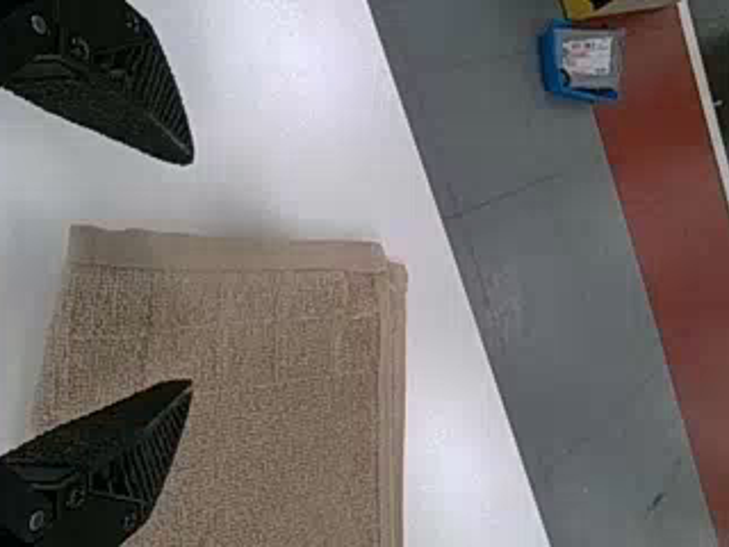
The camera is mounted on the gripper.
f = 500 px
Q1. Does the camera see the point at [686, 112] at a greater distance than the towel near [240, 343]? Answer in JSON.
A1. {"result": true}

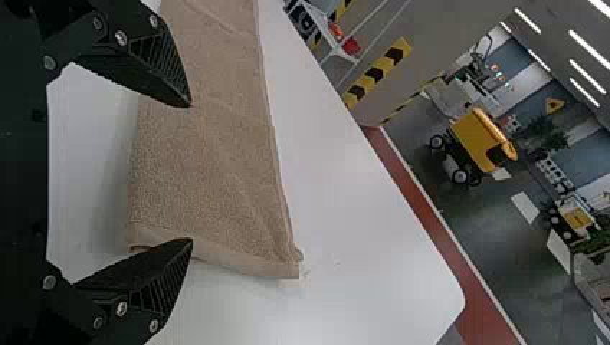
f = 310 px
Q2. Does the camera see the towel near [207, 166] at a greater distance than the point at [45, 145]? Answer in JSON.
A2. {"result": true}

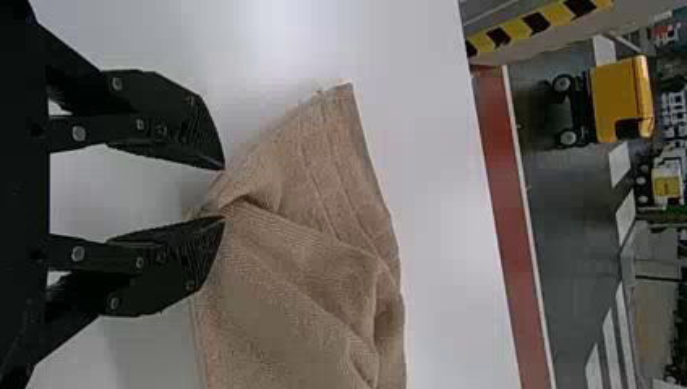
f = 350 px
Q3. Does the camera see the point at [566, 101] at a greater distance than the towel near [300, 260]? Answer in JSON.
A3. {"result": true}

